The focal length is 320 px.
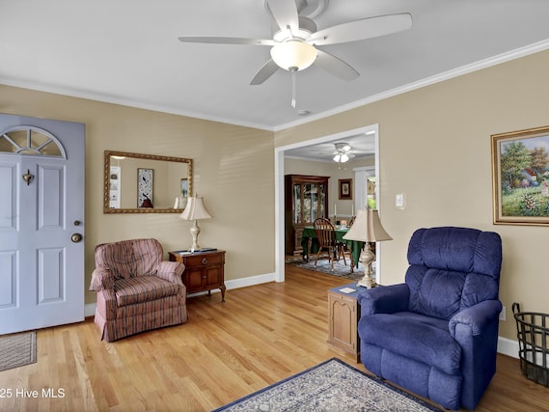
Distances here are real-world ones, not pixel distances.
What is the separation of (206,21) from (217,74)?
2.91 ft

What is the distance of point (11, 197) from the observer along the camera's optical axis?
10.6 ft

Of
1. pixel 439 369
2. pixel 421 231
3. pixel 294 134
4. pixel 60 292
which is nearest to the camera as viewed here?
pixel 439 369

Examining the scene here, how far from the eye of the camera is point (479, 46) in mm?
2509

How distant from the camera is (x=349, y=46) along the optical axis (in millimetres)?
2513

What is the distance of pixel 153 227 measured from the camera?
4.15 m

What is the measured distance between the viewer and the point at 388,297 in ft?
7.96

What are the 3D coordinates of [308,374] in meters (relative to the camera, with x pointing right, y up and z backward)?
(0.25, -1.25, -2.35)

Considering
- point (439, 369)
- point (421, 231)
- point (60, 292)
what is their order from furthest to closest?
point (60, 292) → point (421, 231) → point (439, 369)

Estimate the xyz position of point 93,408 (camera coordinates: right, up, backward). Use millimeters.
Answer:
(-1127, -1262, -2030)

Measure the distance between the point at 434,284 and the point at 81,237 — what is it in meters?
3.50

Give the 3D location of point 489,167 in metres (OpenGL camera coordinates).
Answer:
(1.89, 0.34, -2.73)

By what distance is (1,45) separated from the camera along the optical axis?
8.60 feet

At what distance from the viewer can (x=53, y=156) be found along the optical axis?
3391 mm

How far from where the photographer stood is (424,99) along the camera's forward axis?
3.22 metres

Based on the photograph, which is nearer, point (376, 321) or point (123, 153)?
point (376, 321)

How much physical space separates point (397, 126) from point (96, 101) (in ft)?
11.2

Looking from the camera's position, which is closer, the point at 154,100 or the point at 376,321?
the point at 376,321

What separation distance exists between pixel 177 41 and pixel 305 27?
1074 millimetres

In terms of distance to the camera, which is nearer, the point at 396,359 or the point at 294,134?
the point at 396,359

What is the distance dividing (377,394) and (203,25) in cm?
278

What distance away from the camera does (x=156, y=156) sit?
4.13m

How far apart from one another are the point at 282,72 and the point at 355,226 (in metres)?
1.60
